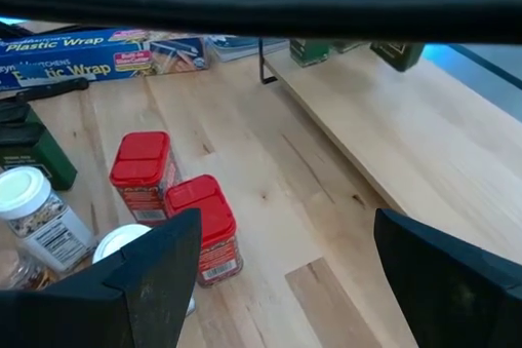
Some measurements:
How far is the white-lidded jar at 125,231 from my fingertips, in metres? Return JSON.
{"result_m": 0.159}
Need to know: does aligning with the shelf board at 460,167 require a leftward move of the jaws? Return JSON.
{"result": false}
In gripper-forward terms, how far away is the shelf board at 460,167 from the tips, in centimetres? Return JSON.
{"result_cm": 21.9}
